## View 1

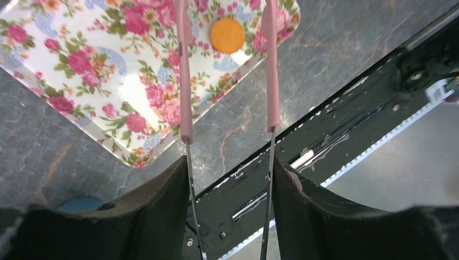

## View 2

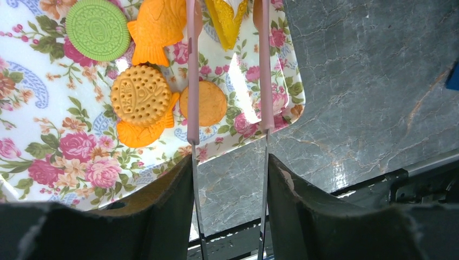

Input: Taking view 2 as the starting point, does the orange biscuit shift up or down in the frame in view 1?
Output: up
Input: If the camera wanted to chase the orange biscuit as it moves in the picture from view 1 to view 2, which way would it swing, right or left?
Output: left
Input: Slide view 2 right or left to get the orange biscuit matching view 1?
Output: right
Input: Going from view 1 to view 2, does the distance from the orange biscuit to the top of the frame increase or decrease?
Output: increase
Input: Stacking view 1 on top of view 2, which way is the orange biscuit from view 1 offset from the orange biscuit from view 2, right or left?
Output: right
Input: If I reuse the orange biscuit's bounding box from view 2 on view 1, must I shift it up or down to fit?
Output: up
